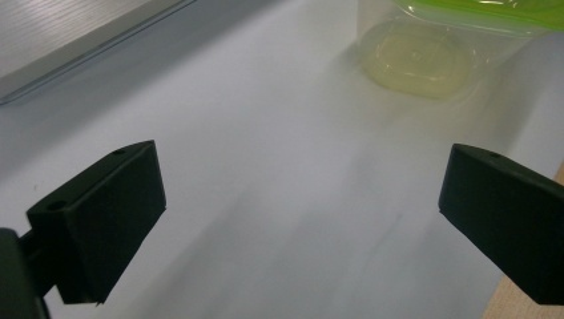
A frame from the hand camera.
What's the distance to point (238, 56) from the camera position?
About 18.1cm.
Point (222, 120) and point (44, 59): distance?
About 10.4cm.
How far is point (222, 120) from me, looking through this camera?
About 15.6cm.
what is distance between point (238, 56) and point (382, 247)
About 13.7cm.
